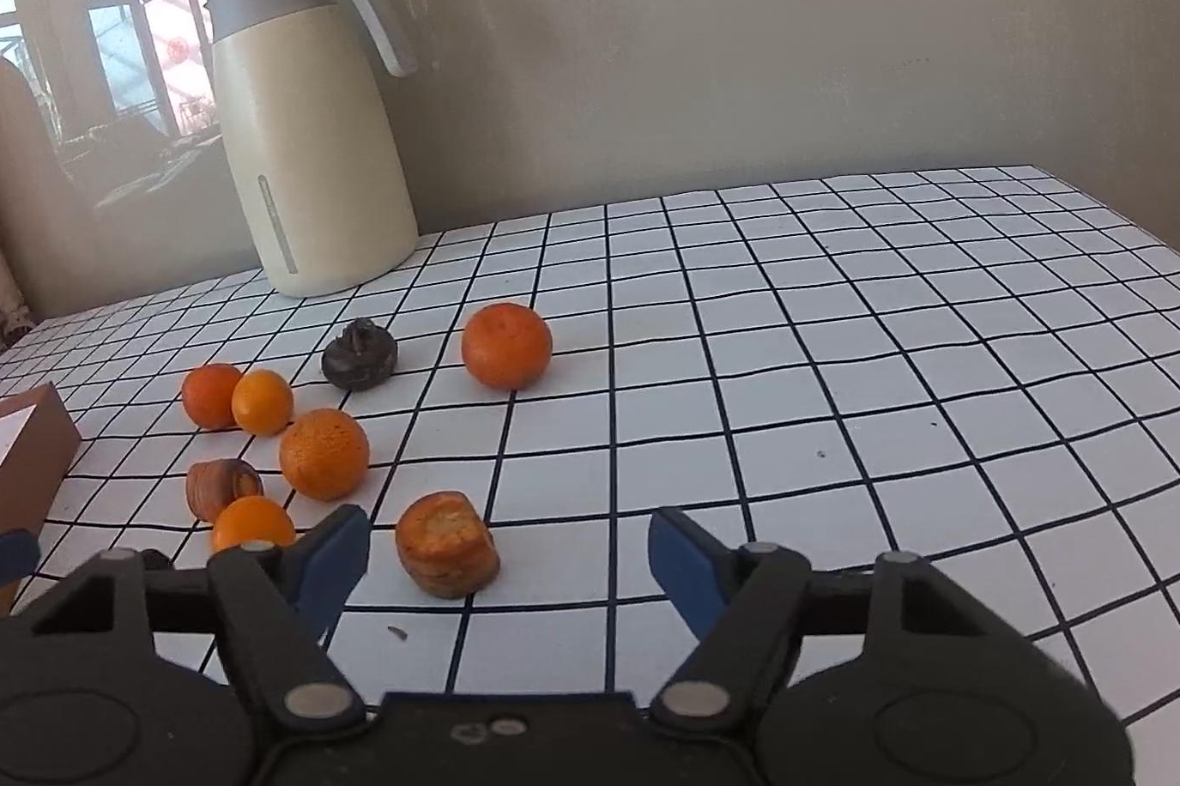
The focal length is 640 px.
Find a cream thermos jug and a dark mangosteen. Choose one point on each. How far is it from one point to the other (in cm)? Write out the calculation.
Cream thermos jug: pixel (307, 128), depth ~ 42.8 cm
Dark mangosteen: pixel (359, 355), depth ~ 33.7 cm
Offset in the image plane ~ 18.0 cm
Depth offset = 42.8 - 33.7 = 9.1 cm
Straight-line distance = sqrt(offset in the image plane**2 + depth offset**2) = sqrt(18.0**2 + 9.1**2) = 20.2 cm
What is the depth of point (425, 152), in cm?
55.8
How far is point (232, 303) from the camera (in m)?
0.53
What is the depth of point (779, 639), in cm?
6.7
